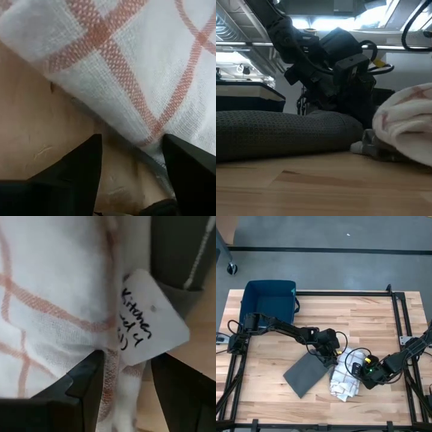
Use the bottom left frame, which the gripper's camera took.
Input: Estimate the distance that separates pixel (33,257) and the white towel at (113,368). (Unit: m)
Output: 0.073
Input: How far are pixel (93,325) and pixel (203,364) from each other? (Unit: m)
Output: 0.079
Input: So how far away from us is the white towel at (113,368) in this picture? (Unit: m)
Output: 0.111
Input: Is it pixel (139,309) or pixel (203,364) that's farther from the camera?
Output: pixel (203,364)
Input: camera to pixel (2,410) distance pls
(Unit: m)
Output: 0.036
